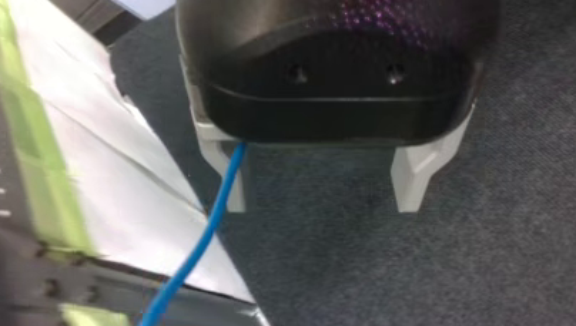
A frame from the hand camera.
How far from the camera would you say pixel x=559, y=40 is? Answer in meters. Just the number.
0.555
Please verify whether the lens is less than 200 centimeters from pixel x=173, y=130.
Yes.
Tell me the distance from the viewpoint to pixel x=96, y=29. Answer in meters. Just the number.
1.339
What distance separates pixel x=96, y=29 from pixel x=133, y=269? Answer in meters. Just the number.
1.196
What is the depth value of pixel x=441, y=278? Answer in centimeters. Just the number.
50.6
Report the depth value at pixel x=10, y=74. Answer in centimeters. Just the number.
41.2
